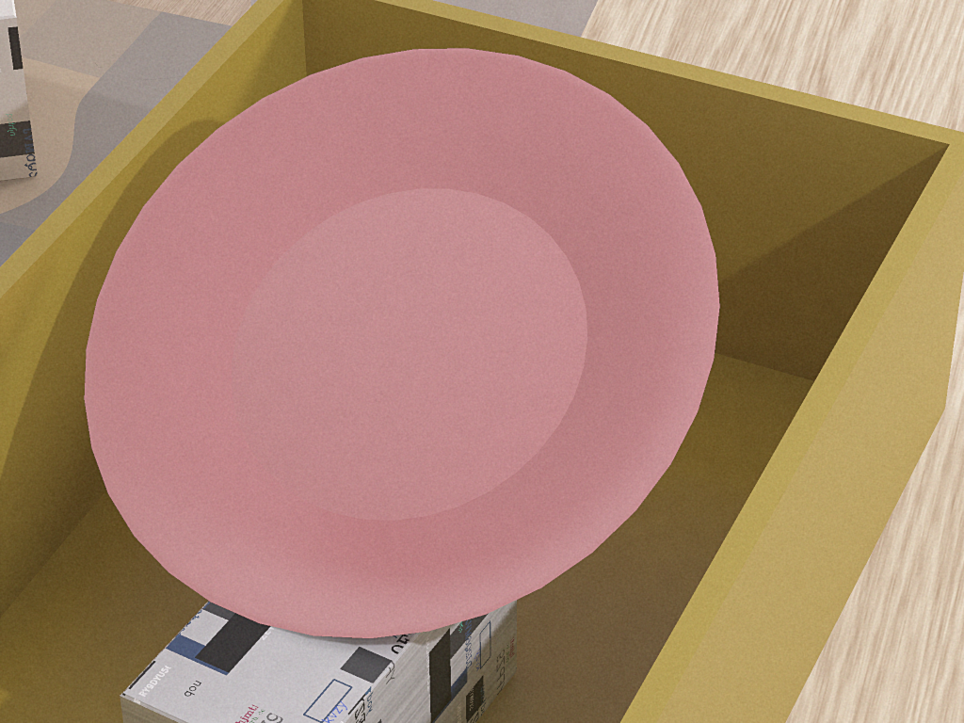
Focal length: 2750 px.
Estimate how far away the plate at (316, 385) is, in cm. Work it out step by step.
Physical size ≈ 20.1 cm
Edge pixels: (107, 490), (694, 196)
Apparent size = √((694 - 107)² + (490 - 196)²) = 657 px
Depth = focal length × physical size / apparent size = 2750 × 20.1 / 657 = 84.1 cm
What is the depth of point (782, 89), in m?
0.939
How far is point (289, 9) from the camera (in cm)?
99.0
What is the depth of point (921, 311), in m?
0.901
